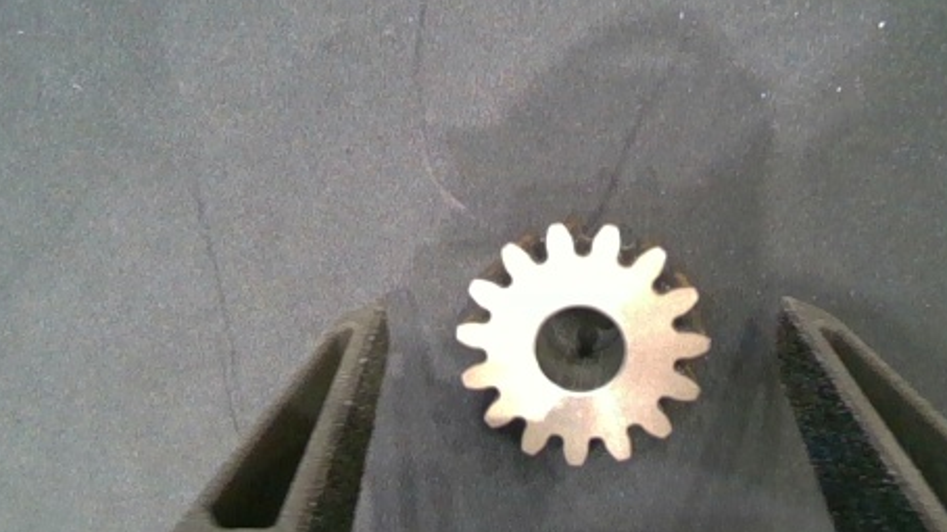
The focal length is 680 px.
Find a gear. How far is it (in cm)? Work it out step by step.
Location: (580, 316)
Edge pixels: (462, 344), (708, 344)
Size in the image = 708 - 462 = 246 px
Actual size ≈ 4.3 cm
Depth = focal length × actual size / size in the image = 680 × 4.3 / 246 = 11.9 cm
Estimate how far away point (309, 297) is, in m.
0.144
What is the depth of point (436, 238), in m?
0.136
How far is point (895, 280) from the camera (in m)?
0.126
